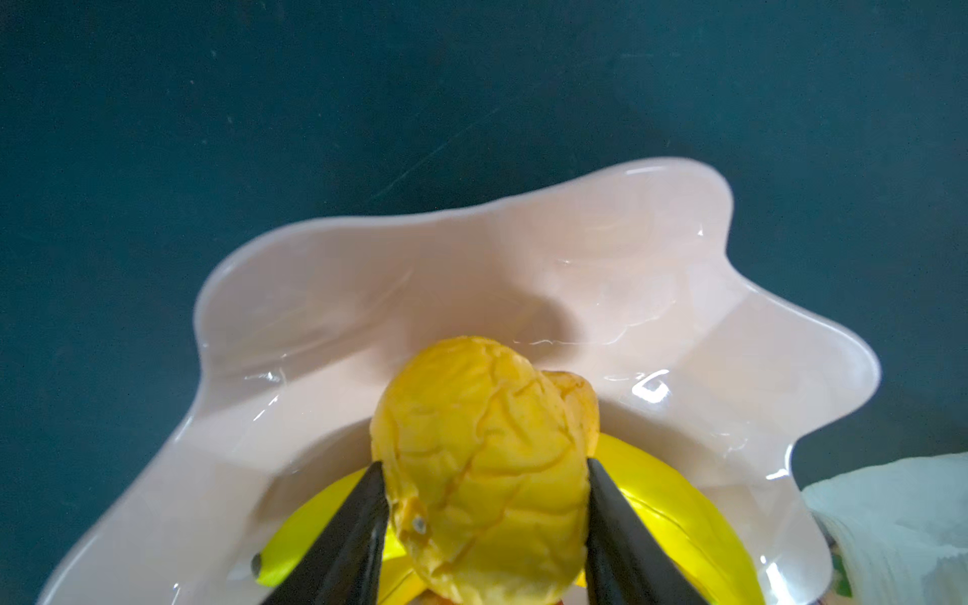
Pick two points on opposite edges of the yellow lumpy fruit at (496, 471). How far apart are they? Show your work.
Real size ≈ 5.0 cm
Edges: (383, 467), (587, 475)
Size in the image = √((587 − 383)² + (475 − 467)²) = 204 px
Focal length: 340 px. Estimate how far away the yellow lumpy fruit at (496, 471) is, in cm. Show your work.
Depth = focal length × real size ÷ size in the image = 340 × 5.0 ÷ 204 = 8.3 cm
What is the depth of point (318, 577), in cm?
6.1
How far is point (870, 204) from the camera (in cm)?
17.5
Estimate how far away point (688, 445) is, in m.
0.156
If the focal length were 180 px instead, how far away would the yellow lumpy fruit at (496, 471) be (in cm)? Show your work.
Depth = focal length × real size ÷ size in the image = 180 × 5.0 ÷ 204 = 4.4 cm
